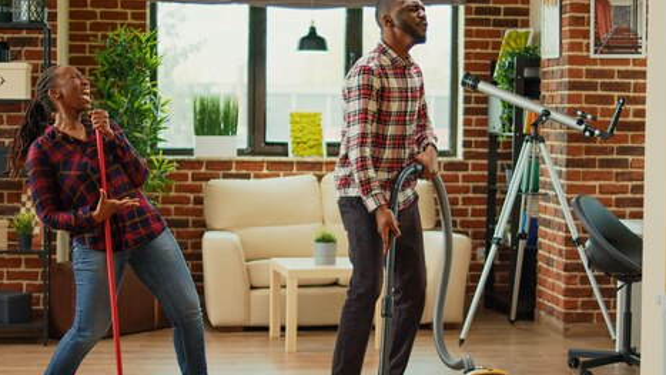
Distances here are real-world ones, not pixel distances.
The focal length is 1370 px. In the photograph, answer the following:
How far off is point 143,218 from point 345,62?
3.95m

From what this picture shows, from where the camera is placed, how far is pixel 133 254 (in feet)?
18.4

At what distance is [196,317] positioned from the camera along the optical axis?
5.63m

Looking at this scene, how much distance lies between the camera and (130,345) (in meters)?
7.62

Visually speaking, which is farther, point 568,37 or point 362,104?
point 568,37

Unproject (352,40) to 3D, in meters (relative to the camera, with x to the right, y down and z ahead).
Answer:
(0.13, -0.99, 9.26)

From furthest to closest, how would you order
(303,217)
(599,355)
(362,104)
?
(303,217) → (599,355) → (362,104)

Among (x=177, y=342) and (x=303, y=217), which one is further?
(x=303, y=217)

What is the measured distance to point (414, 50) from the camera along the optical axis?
9313 millimetres

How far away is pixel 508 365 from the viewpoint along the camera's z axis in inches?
278

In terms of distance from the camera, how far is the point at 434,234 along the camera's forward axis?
8322mm

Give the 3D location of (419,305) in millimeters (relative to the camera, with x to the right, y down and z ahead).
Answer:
(372, 506, 5837)

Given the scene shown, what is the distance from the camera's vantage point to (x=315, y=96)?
9.30 meters

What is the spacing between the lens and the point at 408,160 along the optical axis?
219 inches

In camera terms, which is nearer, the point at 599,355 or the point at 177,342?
the point at 177,342

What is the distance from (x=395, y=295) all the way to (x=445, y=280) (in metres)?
0.23

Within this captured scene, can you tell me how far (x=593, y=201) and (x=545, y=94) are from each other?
54.2 inches

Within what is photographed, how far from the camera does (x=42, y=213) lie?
5452 millimetres

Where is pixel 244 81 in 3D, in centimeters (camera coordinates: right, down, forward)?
(-60, -71, 923)

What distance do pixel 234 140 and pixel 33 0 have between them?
188cm

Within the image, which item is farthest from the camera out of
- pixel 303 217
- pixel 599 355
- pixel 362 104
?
pixel 303 217

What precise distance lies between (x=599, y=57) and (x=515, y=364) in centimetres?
198

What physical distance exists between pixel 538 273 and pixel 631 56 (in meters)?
1.47
